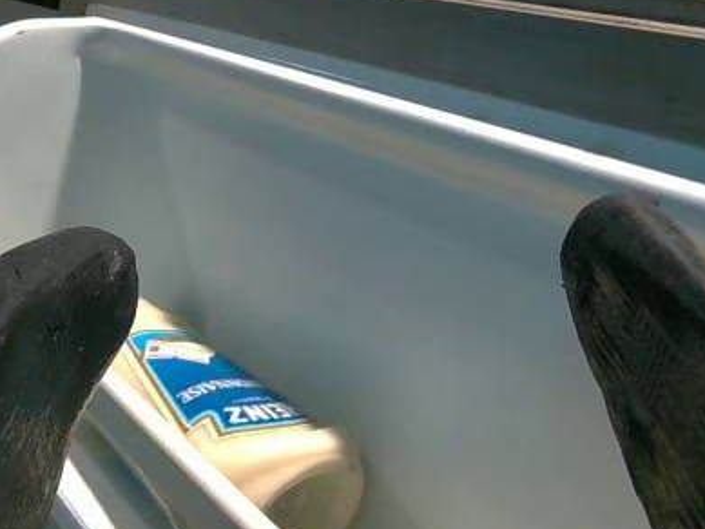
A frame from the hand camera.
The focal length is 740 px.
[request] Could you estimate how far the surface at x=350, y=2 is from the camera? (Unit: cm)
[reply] about 25.1 centimeters
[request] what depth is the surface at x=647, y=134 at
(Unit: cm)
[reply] about 19.1 centimeters
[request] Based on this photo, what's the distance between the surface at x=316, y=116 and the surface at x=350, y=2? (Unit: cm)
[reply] about 5.5 centimeters
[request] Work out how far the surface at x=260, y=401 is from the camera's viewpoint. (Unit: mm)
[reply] about 221 millimeters
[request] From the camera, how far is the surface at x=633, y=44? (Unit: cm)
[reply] about 19.1 centimeters
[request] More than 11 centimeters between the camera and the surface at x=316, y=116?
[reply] yes
